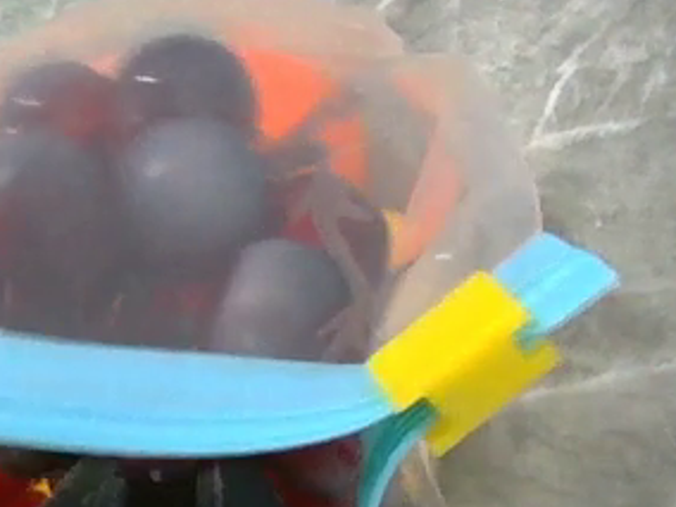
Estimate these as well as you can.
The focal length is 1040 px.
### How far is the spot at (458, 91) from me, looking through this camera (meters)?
Roughly 0.322 m from the viewpoint.

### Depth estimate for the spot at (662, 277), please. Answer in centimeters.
Approximately 28.8 cm.

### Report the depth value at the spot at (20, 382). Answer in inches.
Depth: 4.0 in.

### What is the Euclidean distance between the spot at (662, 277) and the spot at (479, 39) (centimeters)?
Around 9.2 cm, point to point.

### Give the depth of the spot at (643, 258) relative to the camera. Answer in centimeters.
Its depth is about 29.1 cm.

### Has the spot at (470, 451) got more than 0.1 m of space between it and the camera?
yes

